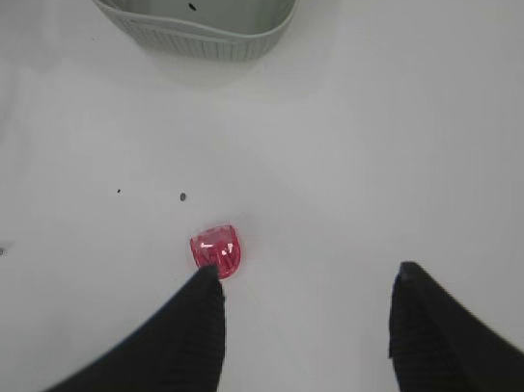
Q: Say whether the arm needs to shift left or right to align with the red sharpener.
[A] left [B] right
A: A
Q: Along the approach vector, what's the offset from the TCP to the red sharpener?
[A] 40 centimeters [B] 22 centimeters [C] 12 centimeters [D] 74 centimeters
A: B
